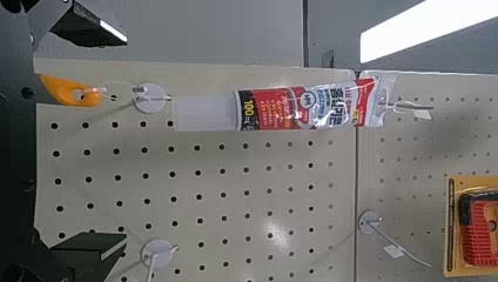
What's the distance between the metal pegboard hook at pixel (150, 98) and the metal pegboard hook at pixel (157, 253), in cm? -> about 17.5 centimeters
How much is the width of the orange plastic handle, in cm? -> about 2.0 centimeters
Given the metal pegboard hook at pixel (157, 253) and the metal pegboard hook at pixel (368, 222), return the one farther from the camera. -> the metal pegboard hook at pixel (368, 222)
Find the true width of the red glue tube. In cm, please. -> about 3.1 centimeters
